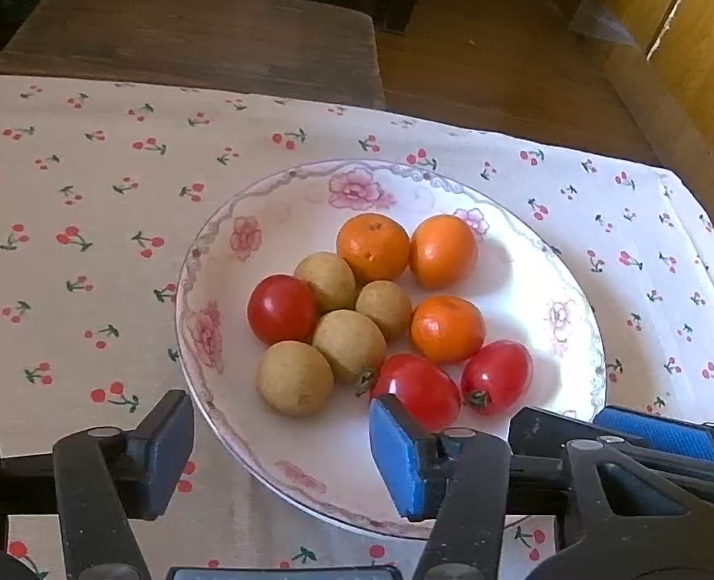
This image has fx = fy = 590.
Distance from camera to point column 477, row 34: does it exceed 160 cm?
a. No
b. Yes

a.

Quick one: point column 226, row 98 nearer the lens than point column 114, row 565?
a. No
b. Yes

a.

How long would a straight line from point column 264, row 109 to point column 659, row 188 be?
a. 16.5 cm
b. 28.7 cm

b.

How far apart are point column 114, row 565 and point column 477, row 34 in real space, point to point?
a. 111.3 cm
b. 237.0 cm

a.

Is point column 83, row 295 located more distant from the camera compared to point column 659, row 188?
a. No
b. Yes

a.

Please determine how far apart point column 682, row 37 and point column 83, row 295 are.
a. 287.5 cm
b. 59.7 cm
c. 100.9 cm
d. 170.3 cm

c.

